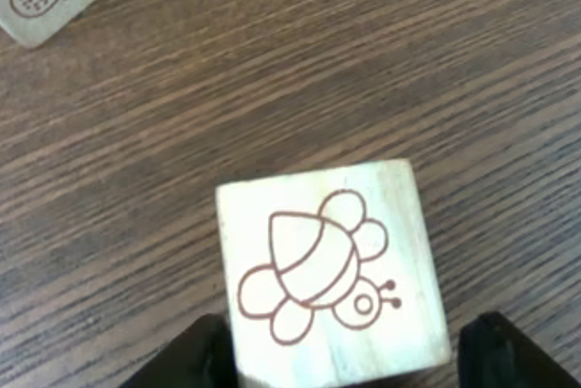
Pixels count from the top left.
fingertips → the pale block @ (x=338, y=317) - 0.6 inches.
